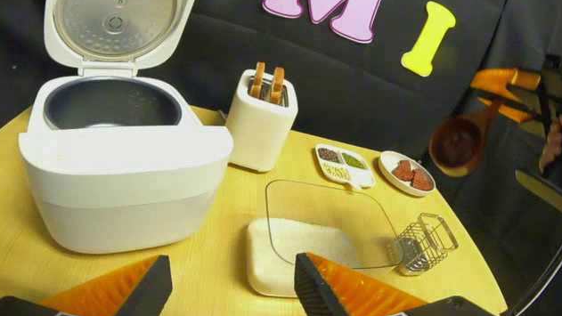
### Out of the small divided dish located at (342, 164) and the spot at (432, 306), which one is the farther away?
small divided dish located at (342, 164)

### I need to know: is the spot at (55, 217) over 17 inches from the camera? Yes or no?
no

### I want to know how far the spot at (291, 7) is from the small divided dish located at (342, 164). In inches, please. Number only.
19.4

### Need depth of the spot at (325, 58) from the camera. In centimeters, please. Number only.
77.7

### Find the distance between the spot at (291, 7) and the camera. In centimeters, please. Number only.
66.7

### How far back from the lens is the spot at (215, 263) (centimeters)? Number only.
38.0

